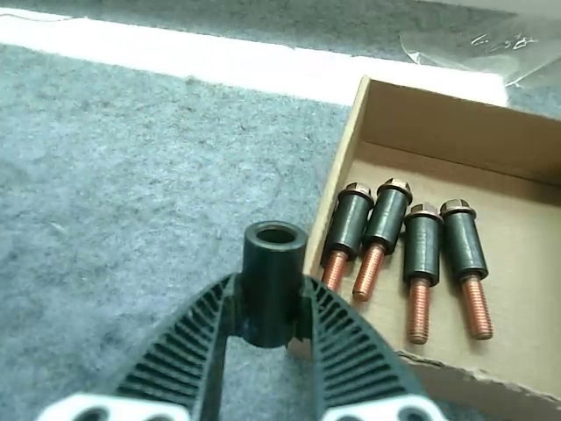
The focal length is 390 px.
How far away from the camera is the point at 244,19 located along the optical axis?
0.357 metres

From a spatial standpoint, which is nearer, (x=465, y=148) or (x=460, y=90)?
(x=465, y=148)

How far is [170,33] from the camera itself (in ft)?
1.109

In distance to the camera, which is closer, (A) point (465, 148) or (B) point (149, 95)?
(A) point (465, 148)

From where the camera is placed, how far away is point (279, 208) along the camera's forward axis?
235 millimetres

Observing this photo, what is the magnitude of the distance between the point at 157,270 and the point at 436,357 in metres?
0.145

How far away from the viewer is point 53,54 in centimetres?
31.3

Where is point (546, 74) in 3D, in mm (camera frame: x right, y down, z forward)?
(202, -108, 311)

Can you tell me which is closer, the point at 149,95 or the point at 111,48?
the point at 149,95

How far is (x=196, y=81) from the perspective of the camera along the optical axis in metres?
0.303

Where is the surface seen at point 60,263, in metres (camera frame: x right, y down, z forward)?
(-0.120, 0.027, 0.207)

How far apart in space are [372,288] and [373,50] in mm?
225

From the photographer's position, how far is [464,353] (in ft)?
0.621

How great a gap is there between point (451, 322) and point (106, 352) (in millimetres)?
166

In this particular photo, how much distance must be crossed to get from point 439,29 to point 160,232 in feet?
1.010

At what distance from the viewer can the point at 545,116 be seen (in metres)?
0.221

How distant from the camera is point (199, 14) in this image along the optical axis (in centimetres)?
35.9

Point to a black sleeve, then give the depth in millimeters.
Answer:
(274,253), 110 millimeters
